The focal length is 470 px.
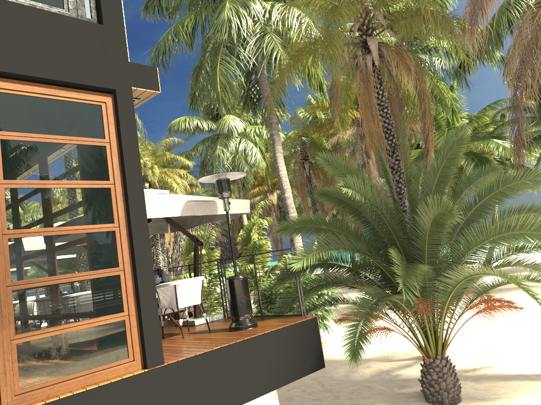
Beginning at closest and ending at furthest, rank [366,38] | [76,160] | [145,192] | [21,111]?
[21,111] → [76,160] → [145,192] → [366,38]

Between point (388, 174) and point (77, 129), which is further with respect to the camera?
point (388, 174)

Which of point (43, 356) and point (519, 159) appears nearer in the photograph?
point (43, 356)

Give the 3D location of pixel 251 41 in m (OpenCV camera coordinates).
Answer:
(-0.62, -4.93, 15.14)

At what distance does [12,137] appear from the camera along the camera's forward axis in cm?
427

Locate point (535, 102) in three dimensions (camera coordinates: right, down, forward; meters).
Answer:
(14.58, -5.04, 25.73)

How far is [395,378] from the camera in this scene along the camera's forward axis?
29.9 ft

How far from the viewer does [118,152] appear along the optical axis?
4.98m

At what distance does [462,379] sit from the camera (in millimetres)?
8544

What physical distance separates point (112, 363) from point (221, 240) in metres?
21.3

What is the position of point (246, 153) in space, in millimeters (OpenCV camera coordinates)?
(-1552, -2636, 30927)

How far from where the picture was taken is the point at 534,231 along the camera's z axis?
6.35 m

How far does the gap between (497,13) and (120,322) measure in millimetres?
18200

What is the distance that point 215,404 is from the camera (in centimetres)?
514

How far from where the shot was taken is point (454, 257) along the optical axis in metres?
7.81

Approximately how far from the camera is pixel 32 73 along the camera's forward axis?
14.6ft

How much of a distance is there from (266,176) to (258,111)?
6094 millimetres

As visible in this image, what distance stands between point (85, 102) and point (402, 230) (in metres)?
5.91

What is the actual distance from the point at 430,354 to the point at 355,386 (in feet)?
6.05

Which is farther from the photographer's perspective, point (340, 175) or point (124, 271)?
point (340, 175)

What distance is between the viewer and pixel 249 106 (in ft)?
59.1

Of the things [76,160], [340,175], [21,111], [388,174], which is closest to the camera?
[21,111]

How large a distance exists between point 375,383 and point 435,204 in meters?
4.27
